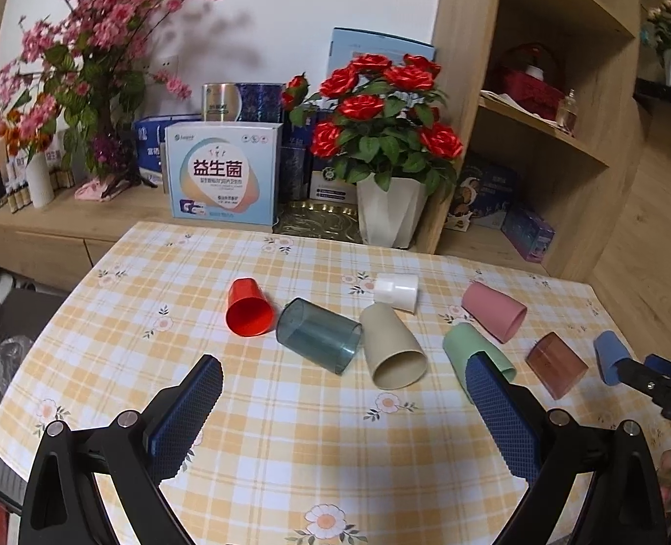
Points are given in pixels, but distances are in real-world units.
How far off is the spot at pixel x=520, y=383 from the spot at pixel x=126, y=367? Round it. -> 56 centimeters
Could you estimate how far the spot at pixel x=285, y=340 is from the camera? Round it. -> 37 centimeters
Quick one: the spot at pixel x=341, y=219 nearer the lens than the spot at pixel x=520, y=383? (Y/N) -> N
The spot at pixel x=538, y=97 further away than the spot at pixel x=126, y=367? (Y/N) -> Y
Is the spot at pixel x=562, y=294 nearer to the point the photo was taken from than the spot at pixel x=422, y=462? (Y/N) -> N
